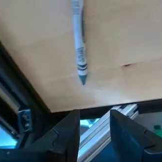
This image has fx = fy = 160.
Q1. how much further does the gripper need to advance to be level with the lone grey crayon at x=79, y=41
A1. about 4.2 cm

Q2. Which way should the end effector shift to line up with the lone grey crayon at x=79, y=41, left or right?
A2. left

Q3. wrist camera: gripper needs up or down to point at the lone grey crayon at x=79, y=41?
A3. up

